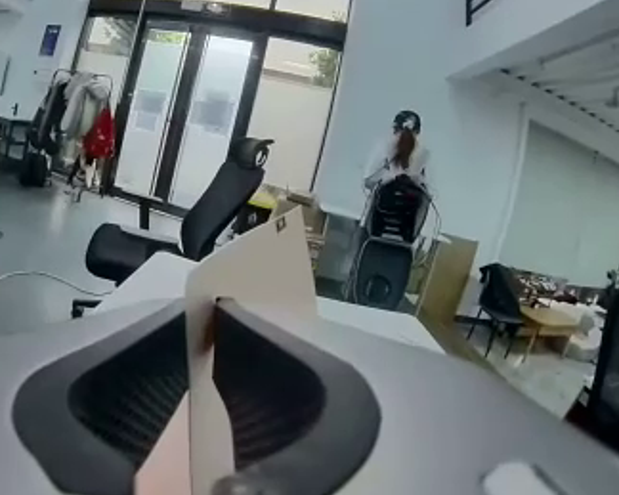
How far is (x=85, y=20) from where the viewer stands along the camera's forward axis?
214.5 cm

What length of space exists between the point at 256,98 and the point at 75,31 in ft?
8.764

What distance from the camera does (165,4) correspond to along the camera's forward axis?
232.3cm

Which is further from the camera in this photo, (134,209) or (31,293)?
(134,209)

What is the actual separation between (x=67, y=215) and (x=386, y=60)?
11.922ft

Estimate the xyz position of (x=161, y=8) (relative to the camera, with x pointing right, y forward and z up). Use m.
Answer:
(-1.627, 2.332, 2.854)

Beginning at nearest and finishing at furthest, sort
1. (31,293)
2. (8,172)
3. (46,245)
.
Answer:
(31,293) → (46,245) → (8,172)

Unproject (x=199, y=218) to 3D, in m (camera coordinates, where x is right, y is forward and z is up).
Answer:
(-0.530, 1.352, 0.125)

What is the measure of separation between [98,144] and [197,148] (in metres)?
1.171

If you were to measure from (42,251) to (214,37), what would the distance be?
295.7 cm

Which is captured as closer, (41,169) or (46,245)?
(46,245)

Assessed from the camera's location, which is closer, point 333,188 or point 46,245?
point 46,245

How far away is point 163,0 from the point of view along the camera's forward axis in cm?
230.1

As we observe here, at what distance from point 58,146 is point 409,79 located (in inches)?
166.36

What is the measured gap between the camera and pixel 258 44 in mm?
2720

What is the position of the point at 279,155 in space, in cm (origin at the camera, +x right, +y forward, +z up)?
(-29.8, 312.6, 100.8)

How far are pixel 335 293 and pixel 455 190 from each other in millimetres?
1687

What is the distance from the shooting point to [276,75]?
2865 millimetres

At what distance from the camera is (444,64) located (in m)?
2.745

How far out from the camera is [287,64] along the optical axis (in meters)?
2.838

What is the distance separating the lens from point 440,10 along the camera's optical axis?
2.560 metres

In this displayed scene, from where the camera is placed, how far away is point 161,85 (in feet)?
8.913

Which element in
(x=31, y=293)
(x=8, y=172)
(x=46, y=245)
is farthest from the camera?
(x=8, y=172)
